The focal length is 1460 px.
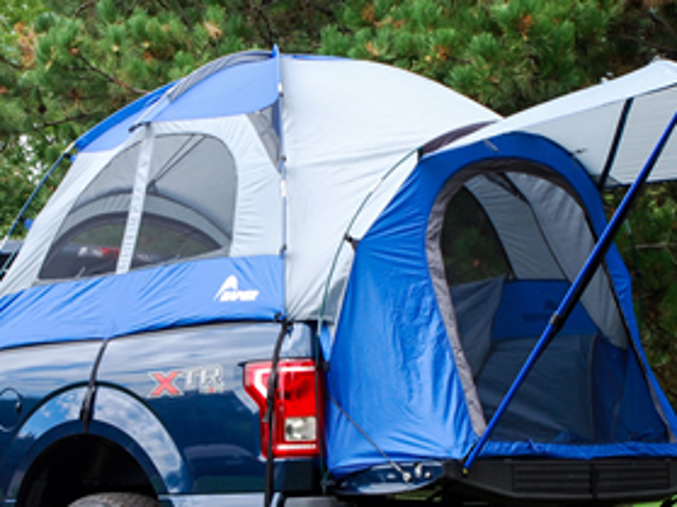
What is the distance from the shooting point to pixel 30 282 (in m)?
6.67

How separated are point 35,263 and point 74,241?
0.77ft

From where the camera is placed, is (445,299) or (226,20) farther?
(226,20)

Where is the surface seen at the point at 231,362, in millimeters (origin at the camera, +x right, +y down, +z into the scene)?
(-405, 414, 5513)

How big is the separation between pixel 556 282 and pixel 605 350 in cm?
37

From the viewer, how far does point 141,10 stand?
12113mm

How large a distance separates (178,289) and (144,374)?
41 cm

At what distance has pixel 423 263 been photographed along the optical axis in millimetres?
5784

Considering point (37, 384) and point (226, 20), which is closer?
point (37, 384)

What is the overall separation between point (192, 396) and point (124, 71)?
5783mm

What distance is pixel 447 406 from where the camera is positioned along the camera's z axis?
5472 mm

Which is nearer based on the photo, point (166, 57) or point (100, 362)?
point (100, 362)

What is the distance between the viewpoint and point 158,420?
5.66 m

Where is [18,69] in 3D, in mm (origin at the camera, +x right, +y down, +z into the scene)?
(-2828, -1626, 12894)

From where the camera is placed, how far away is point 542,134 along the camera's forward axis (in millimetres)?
6565

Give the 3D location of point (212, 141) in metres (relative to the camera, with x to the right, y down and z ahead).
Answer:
(-0.55, -0.48, 6.35)

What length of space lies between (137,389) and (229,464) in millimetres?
580

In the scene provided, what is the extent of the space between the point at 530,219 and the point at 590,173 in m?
0.59

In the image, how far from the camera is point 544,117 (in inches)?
210

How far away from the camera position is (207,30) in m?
11.2

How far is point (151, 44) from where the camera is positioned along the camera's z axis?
1101 centimetres
